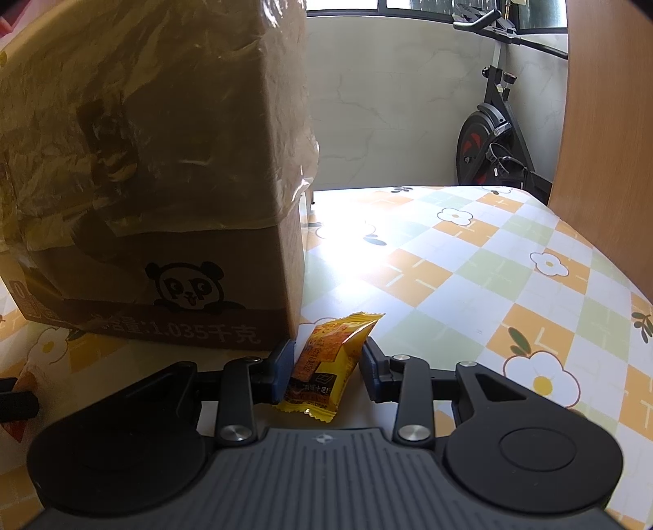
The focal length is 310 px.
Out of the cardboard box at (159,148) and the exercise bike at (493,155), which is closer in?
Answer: the cardboard box
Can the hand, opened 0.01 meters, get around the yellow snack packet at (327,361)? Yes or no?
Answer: no
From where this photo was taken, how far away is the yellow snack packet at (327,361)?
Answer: 0.120 meters
